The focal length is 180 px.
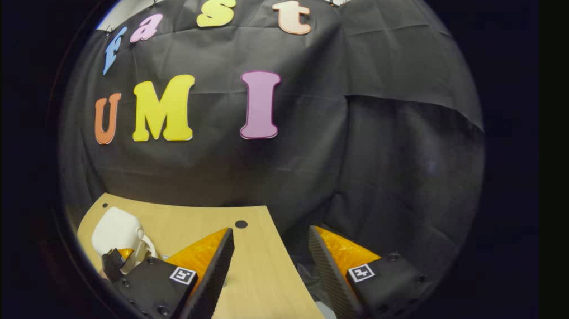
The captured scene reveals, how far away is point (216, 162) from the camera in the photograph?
2.463 ft

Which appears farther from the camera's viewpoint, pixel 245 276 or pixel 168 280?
pixel 245 276

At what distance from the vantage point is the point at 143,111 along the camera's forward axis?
592mm

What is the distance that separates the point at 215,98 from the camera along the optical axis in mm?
672

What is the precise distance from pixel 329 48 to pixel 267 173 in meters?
0.790

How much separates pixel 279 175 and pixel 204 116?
0.450m

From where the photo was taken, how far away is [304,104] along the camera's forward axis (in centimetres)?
79.9

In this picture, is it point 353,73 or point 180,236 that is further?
point 353,73

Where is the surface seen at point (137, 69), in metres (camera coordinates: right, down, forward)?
(-0.637, -0.478, 0.522)

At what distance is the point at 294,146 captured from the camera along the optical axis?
840 mm

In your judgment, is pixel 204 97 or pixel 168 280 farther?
pixel 204 97

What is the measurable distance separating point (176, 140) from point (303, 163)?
0.593 meters

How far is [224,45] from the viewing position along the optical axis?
0.608m

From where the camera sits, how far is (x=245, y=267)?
0.499m

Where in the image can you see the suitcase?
(115,231)

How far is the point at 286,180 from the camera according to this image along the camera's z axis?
87.4cm

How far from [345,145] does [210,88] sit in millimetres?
699

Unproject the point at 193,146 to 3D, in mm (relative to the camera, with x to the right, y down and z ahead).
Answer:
(-382, -68, 704)
